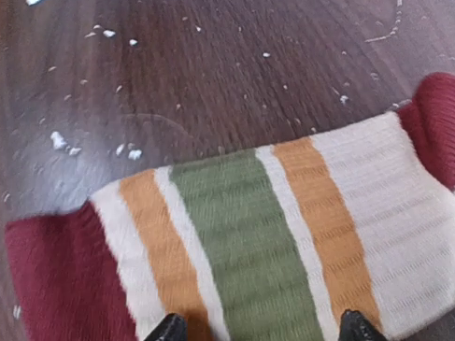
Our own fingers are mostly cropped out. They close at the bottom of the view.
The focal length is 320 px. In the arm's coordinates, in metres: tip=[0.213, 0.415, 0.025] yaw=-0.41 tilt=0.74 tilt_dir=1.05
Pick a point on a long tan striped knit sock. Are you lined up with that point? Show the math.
Long tan striped knit sock: pixel (374, 217)
Spot straight below the gripper: (263, 328)
Gap right in the picture: about 0.043 m
Gap up in the picture: about 0.037 m
Picture right, in the arm's axes = (cos(yaw), sin(yaw)) = (cos(-0.41), sin(-0.41)) = (0.917, -0.399)
Picture up, in the arm's axes = (-sin(yaw), cos(yaw)) = (0.399, 0.917)
Move = gap right * picture right + gap up * picture up = 0.043 * (0.917, -0.399) + 0.037 * (0.399, 0.917) = (0.054, 0.017) m
Goal = tip + move = (0.213, 0.415) + (0.054, 0.017) = (0.267, 0.432) m
Distance to move = sqrt(0.054^2 + 0.017^2) = 0.057 m
Lined up (within 0.02 m)? 0.057 >= 0.02, so no
